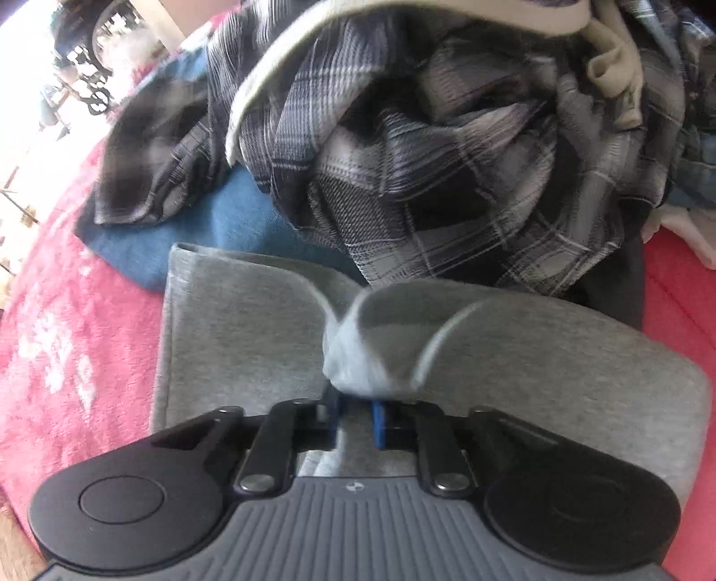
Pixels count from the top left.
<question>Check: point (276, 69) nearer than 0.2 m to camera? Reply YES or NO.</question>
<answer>YES</answer>
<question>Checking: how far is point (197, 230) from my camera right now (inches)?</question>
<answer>Looks like 7.6 in.</answer>
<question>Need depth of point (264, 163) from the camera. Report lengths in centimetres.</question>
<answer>Its depth is about 12.4 cm.</answer>
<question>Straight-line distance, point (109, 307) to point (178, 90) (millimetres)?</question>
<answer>Estimated: 184 mm.</answer>
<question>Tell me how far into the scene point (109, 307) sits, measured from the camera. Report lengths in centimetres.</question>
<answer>Looks like 21.1 cm.</answer>
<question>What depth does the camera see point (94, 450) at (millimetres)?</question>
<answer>Depth: 193 mm.</answer>
